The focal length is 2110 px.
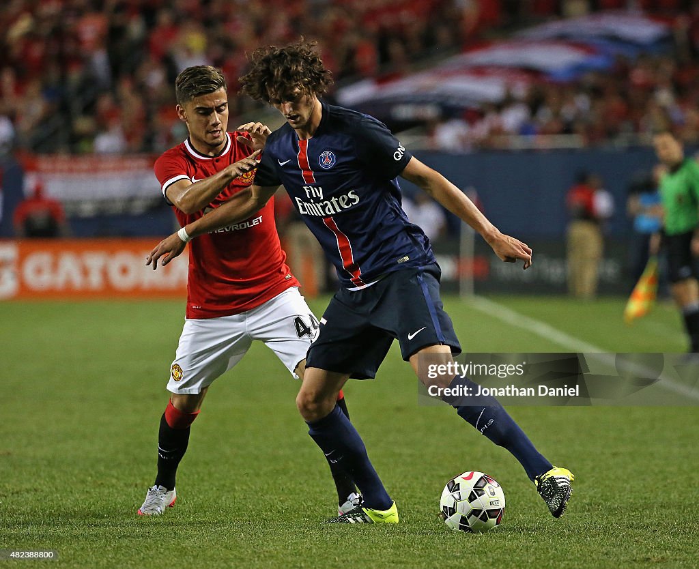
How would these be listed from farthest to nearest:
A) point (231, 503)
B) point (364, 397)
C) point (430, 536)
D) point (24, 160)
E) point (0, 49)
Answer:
point (0, 49)
point (24, 160)
point (364, 397)
point (231, 503)
point (430, 536)

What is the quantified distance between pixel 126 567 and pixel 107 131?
36.9m

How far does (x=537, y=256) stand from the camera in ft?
130

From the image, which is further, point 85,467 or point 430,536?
point 85,467

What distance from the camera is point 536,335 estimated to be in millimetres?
27250

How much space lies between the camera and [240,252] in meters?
11.7

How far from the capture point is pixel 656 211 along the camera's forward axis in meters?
36.6

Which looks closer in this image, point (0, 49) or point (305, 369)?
point (305, 369)

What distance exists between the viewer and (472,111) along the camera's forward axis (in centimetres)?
4412

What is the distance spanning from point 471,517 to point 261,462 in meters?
4.03

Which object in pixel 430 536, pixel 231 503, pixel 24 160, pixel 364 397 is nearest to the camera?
pixel 430 536

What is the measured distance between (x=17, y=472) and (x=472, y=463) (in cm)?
290

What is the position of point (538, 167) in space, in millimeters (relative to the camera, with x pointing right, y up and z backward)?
(3729, 2304, -41562)

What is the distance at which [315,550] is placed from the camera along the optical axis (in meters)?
8.98

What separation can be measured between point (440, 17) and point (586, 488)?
39288 mm

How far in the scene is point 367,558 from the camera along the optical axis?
8.73m

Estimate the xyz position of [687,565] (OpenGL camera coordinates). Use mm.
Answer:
(1347, -1118, -8406)

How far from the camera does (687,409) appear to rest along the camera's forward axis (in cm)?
1766

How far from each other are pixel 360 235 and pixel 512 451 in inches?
49.8

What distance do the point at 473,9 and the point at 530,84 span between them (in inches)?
293

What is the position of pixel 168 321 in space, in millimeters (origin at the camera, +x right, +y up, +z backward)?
(-2763, -569, -32312)

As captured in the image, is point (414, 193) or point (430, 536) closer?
point (430, 536)

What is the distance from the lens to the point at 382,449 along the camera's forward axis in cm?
1455
